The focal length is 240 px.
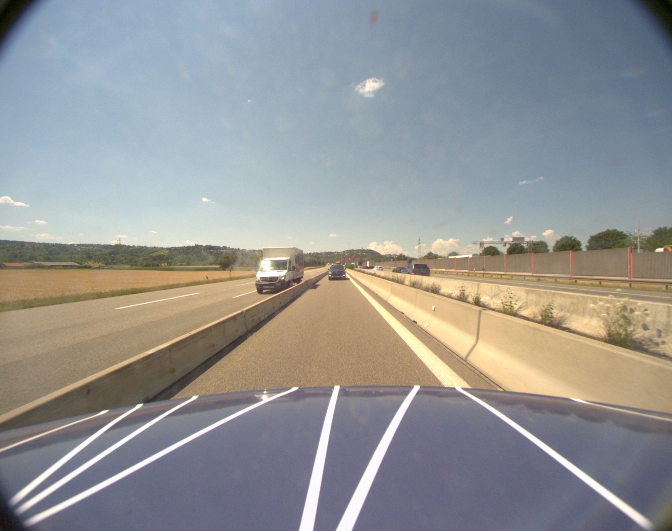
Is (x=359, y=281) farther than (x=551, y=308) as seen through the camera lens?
Yes

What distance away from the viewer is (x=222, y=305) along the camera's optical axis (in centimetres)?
1112

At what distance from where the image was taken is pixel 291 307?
976 centimetres

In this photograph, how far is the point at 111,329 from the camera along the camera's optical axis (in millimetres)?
7205

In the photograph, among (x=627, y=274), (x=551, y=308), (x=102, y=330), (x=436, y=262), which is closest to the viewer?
(x=551, y=308)

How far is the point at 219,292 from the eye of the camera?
17.1 meters

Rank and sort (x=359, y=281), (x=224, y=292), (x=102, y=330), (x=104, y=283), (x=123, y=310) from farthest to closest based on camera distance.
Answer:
(x=104, y=283)
(x=359, y=281)
(x=224, y=292)
(x=123, y=310)
(x=102, y=330)

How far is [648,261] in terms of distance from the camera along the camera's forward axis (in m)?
22.9

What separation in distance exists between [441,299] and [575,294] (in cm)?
1055

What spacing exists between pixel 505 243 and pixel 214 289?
5674cm

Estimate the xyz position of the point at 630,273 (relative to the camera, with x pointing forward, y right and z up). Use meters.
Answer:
(24.40, 30.31, -0.52)

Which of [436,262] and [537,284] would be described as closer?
[537,284]

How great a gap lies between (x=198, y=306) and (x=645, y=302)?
20917mm

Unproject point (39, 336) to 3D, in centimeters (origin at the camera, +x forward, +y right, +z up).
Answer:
(653, -823, -190)

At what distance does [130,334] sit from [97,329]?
174 centimetres

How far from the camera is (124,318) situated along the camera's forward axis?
8808 mm

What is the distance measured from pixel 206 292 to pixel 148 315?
339 inches

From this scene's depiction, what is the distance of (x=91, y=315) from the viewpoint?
948 centimetres

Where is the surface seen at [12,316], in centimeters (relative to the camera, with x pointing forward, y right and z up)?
(981, -1350, -201)

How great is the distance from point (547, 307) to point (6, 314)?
794 inches

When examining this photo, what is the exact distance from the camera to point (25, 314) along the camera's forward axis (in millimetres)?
10366

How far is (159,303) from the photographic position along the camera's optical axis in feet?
41.1

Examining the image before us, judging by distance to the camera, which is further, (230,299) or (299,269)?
(299,269)
